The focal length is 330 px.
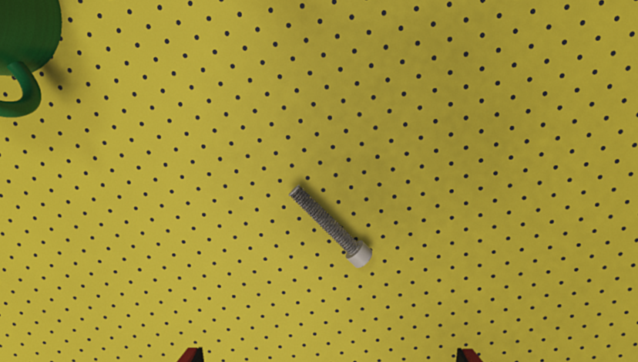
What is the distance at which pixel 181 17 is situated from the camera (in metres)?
0.226

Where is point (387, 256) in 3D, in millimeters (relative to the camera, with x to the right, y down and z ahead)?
(56, 62, 266)

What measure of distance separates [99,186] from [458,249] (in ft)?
0.959

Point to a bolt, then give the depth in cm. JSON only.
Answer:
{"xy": [334, 228], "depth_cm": 24.7}

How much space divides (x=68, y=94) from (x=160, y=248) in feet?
0.445

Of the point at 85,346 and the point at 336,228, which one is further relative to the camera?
the point at 85,346

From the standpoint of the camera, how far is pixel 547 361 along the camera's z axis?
28.6 cm

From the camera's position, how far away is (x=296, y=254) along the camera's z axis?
269 mm

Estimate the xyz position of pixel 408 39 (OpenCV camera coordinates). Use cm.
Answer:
(6.2, -9.7, 22.4)

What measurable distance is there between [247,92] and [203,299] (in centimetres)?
18.1

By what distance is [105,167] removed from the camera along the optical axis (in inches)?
10.09

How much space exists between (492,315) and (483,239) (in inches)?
2.81

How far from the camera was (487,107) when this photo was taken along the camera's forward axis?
0.767 ft

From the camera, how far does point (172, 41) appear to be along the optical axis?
23.1 cm

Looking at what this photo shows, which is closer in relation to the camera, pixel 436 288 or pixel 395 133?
pixel 395 133

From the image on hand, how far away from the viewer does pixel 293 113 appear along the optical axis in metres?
0.240

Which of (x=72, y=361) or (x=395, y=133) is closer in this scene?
(x=395, y=133)

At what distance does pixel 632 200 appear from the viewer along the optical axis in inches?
9.71
